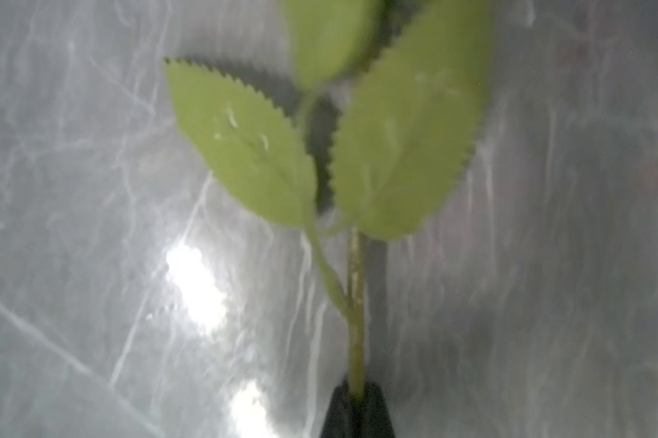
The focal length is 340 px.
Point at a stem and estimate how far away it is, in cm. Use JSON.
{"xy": [354, 247], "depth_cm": 8.5}
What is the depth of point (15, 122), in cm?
8.7
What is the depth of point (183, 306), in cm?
9.0
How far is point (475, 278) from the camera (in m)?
0.086
